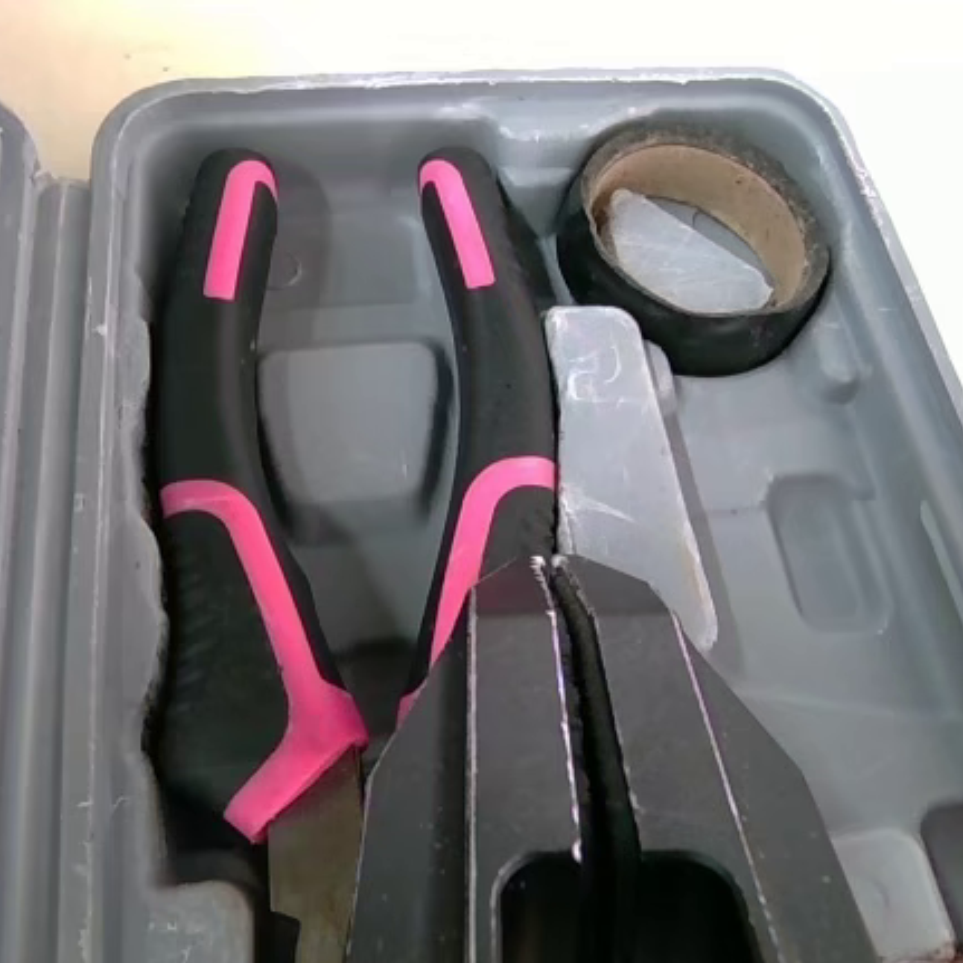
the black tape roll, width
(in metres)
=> 0.039 m
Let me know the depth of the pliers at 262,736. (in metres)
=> 0.086 m
